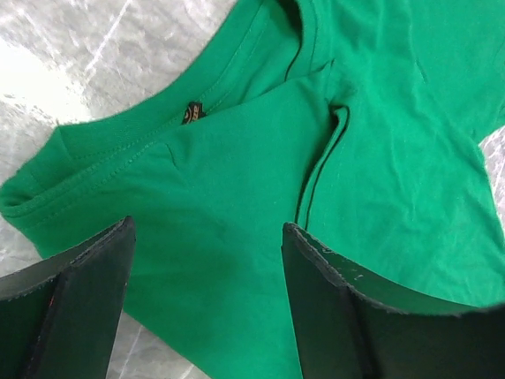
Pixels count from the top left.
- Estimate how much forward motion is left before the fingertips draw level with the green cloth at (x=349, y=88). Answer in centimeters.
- About 12.8cm, forward only.
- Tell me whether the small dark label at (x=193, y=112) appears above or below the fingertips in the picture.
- The small dark label at (x=193, y=112) appears above the fingertips in the picture.
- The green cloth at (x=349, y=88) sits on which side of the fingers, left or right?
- From what I can see, right.
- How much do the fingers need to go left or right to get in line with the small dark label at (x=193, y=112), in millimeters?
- It's 10mm left.
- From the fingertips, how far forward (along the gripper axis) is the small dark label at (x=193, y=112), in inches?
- Something like 2.8in.
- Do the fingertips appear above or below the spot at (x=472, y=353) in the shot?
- The fingertips appear above the spot at (x=472, y=353) in the shot.
